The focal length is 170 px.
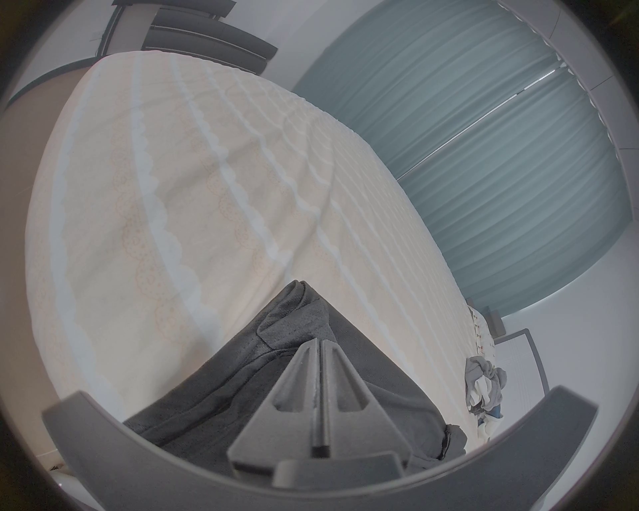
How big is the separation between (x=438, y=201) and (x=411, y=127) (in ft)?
2.239

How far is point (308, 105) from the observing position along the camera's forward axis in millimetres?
501

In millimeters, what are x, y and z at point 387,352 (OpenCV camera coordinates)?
(86, 121, 192)

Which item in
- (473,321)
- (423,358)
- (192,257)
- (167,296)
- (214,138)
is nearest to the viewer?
(167,296)

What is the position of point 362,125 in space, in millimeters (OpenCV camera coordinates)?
(409, -1228, 1372)

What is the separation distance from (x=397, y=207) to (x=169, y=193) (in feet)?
2.214

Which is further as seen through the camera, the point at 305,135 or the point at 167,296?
the point at 305,135

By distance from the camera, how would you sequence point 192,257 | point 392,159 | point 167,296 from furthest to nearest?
1. point 392,159
2. point 192,257
3. point 167,296

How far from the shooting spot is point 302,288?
5.24 inches

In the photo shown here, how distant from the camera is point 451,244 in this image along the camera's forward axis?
1.294 m

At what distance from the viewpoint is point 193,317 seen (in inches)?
3.41

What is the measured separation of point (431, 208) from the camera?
130.4cm

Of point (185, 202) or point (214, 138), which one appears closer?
point (185, 202)

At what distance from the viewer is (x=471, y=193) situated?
3.524 feet

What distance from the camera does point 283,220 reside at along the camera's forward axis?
17.4 centimetres

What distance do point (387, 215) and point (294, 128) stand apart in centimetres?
31.8

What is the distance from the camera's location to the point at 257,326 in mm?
102

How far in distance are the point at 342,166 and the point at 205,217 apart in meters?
0.362

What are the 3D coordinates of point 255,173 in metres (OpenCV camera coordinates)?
(-0.072, -0.093, 0.178)

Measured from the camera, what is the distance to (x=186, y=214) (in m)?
0.109

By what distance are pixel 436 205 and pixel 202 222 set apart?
1.641 metres

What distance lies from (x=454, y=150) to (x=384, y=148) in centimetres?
60.1

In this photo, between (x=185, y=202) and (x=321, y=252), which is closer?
(x=185, y=202)
